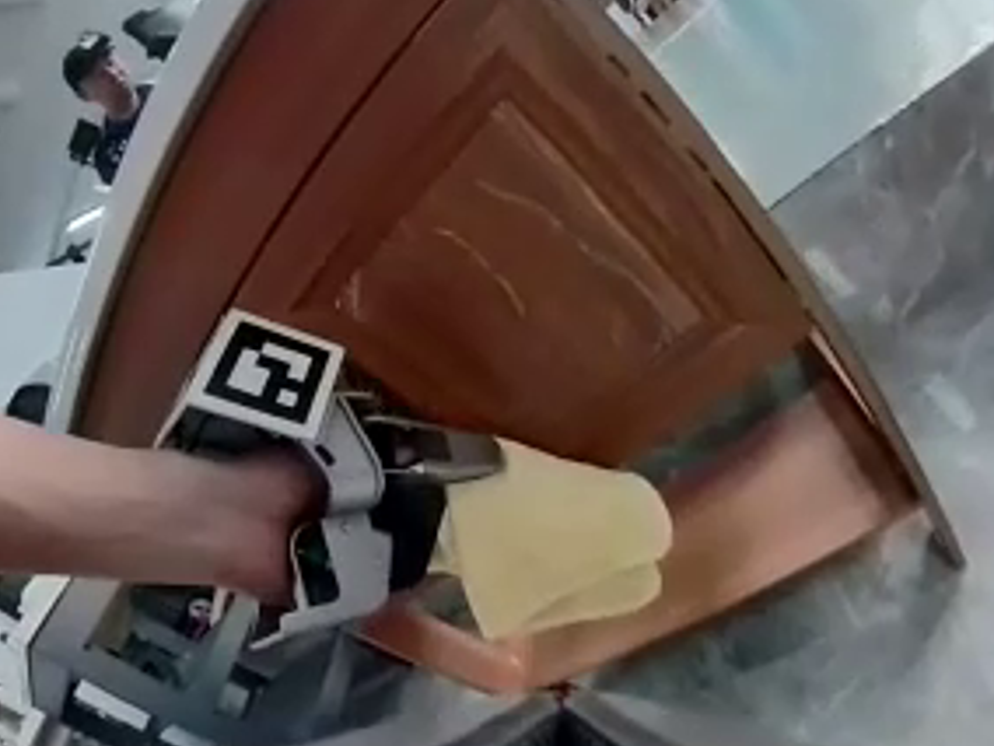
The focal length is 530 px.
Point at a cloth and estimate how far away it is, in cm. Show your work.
Pixel: (544, 544)
Edge pixels: (531, 631), (573, 464)
Apparent span = sqrt((573 - 531)^2 + (631 - 464)^2) = 172 px
True span: about 11.5 cm
Distance from the camera = focal length * true span / apparent span = 530 * 11.5 / 172 = 35.4 cm
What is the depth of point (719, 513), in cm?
63.4
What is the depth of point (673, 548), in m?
0.66
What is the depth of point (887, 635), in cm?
52.0
